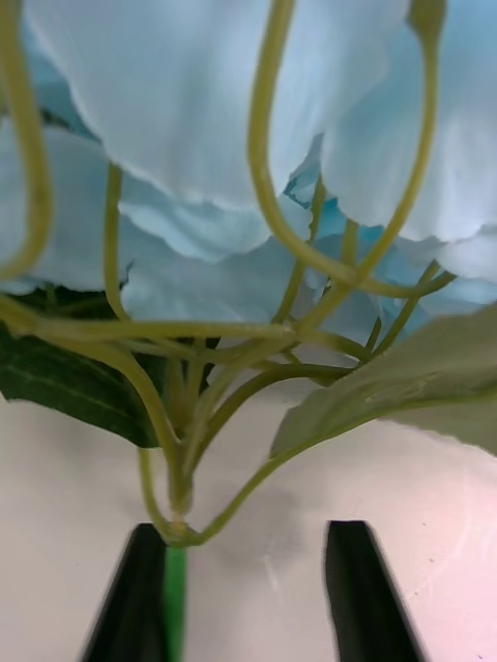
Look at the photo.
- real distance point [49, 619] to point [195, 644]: 4.4 centimetres
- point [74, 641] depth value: 11.8 centimetres
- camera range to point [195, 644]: 11.9 centimetres
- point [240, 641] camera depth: 12.0 centimetres
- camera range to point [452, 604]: 12.1 centimetres
